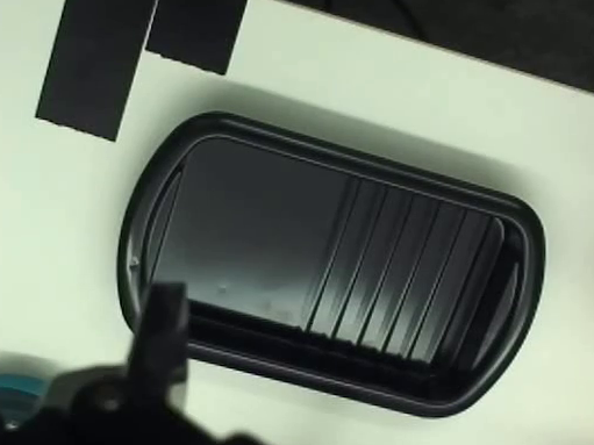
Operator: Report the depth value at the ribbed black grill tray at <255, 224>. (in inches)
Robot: 20.9 in
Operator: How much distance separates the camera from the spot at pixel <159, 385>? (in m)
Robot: 0.124 m
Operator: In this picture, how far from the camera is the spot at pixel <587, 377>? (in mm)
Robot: 591 mm
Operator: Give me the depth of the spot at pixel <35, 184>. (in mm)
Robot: 512 mm
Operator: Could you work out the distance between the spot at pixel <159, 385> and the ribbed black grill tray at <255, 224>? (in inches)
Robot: 16.1 in
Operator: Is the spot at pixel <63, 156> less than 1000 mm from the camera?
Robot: yep
